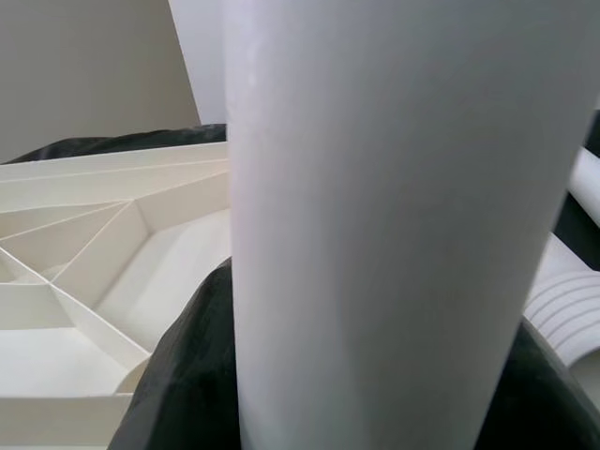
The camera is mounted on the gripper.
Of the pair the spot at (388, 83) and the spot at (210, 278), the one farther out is the spot at (210, 278).
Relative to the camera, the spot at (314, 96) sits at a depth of 1.7 in.
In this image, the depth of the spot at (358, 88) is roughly 1.7 in.
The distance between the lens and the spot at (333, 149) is 1.8 in.
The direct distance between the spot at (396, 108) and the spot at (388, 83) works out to 0.1 in.
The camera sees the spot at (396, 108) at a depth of 1.7 in.
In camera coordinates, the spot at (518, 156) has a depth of 1.8 in.
